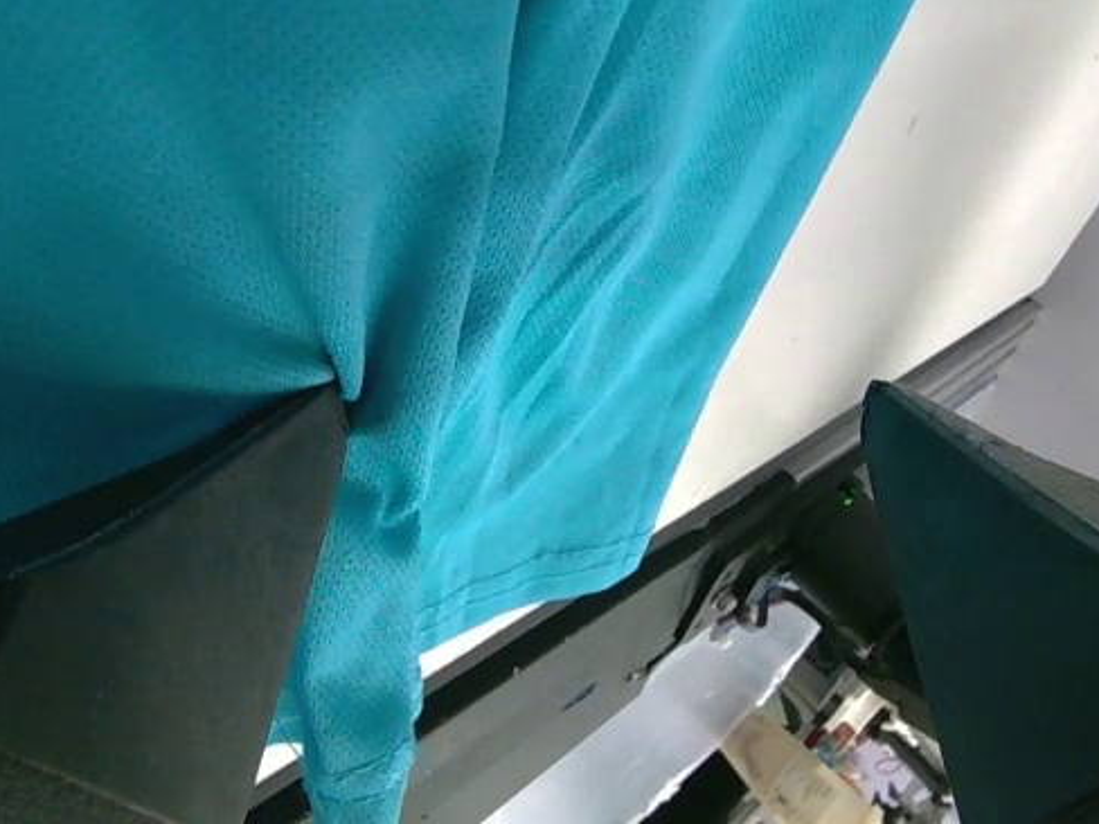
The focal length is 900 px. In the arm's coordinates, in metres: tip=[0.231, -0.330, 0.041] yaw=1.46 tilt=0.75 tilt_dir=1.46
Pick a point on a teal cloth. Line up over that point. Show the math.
Teal cloth: at (429, 75)
Spot straight below the gripper: (507, 328)
Gap right in the image ≈ -0.005 m
Gap up in the image ≈ 0.057 m
Image right, in the arm's axes = (cos(yaw), sin(yaw)) = (cos(1.46), sin(1.46)) = (0.111, 0.994)
Image up, in the arm's axes = (-sin(yaw), cos(yaw)) = (-0.994, 0.111)
Move = gap right * image right + gap up * image up = -0.005 * (0.111, 0.994) + 0.057 * (-0.994, 0.111) = (-0.057, 0.001) m
Target = tip + move = (0.231, -0.330) + (-0.057, 0.001) = (0.174, -0.329) m
Distance to move = sqrt((-0.057)^2 + 0.001^2) = 0.057 m
Lined up before the move (within 0.02 m)? 0.057 >= 0.02, so no
